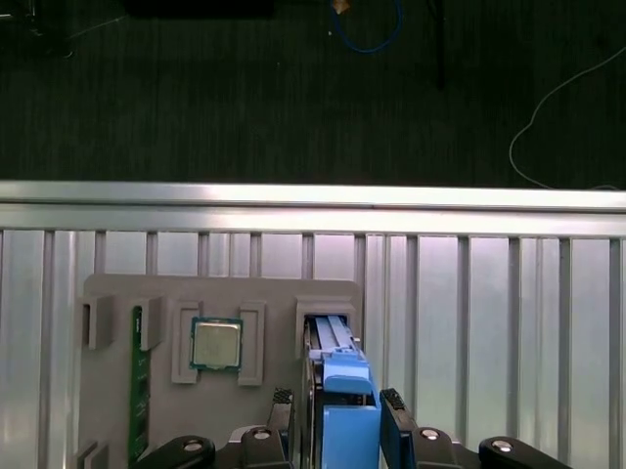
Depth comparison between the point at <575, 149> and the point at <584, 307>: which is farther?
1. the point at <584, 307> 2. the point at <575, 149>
2.
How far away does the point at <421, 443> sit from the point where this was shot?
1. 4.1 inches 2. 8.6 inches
1.
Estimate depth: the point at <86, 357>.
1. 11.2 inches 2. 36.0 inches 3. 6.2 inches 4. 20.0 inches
1.
